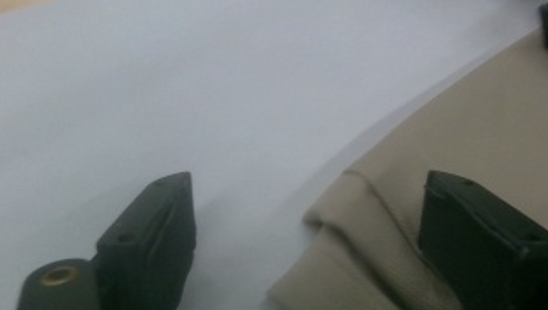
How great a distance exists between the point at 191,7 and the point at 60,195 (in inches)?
3.71

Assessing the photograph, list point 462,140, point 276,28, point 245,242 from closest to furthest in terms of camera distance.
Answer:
point 245,242, point 462,140, point 276,28

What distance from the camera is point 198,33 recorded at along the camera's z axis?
15.3 centimetres

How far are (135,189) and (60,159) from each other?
0.086 feet

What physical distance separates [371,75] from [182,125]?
0.080 metres

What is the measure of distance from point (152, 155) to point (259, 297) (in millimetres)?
52

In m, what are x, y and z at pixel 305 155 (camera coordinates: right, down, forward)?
(0.010, 0.000, 0.119)

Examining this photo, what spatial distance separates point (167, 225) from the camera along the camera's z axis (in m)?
0.076

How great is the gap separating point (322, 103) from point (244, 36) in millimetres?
46

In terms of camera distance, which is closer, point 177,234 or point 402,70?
point 177,234

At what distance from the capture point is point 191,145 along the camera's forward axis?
0.115 metres

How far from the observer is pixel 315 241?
0.316ft

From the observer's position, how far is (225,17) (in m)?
0.161

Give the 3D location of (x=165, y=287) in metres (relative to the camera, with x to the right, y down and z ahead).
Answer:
(-0.022, 0.027, 0.073)

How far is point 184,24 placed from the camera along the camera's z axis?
0.509 feet

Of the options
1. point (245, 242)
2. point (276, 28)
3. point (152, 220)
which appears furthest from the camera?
point (276, 28)

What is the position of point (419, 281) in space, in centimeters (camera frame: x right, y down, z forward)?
(3.6, 3.2, 9.0)

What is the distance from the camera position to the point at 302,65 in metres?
0.147

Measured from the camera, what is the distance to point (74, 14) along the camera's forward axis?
151 millimetres

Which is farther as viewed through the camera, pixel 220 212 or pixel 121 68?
pixel 121 68

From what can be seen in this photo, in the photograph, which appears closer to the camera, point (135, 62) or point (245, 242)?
point (245, 242)

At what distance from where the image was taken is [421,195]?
10.5cm

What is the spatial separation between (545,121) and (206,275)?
5.64 inches
